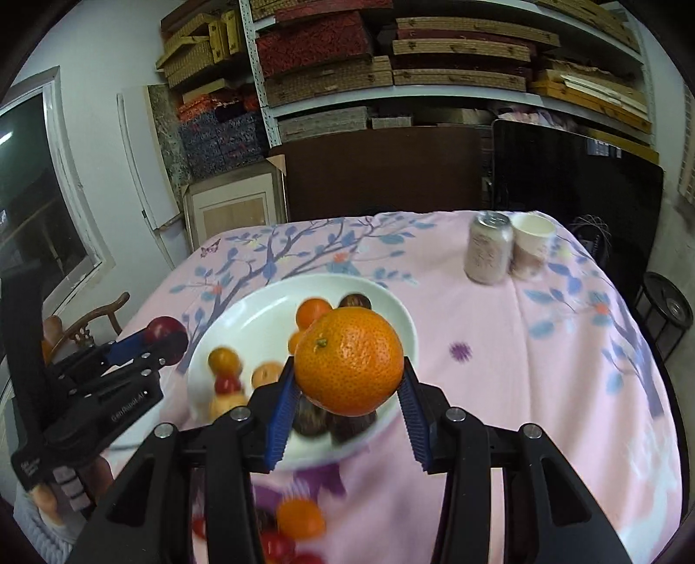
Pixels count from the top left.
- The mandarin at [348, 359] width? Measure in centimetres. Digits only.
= 4.6
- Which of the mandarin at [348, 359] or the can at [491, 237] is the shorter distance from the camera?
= mandarin
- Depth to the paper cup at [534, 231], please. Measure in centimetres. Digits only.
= 28.9
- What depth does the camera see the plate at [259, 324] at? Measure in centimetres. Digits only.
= 34.1
